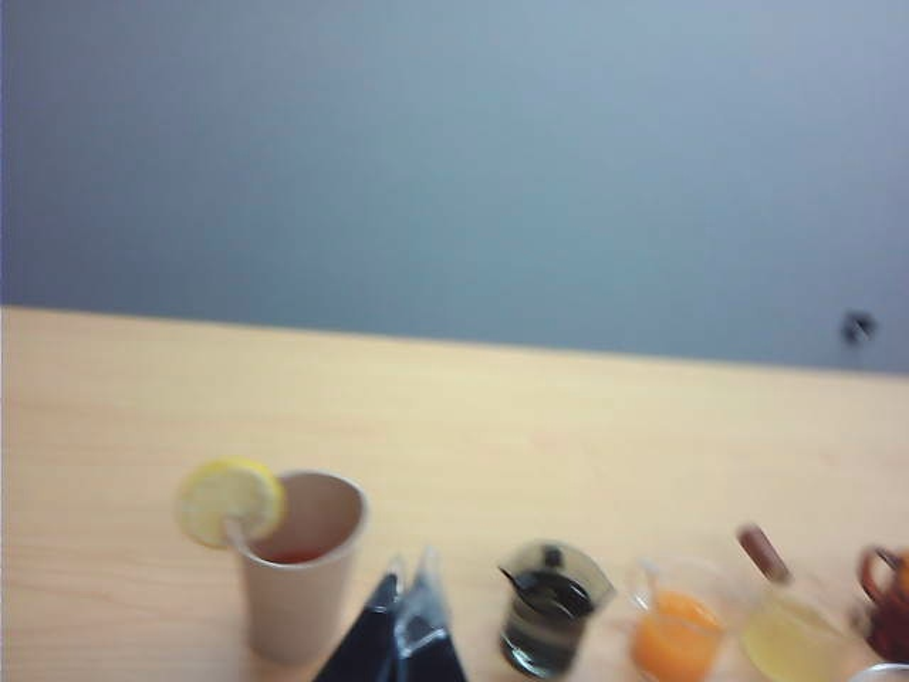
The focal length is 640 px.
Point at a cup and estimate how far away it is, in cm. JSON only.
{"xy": [294, 571], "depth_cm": 32.6}
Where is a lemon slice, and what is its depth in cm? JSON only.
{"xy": [237, 489], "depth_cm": 34.4}
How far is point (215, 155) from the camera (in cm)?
166.3
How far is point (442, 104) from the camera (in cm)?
161.5
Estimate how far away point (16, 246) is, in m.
1.759
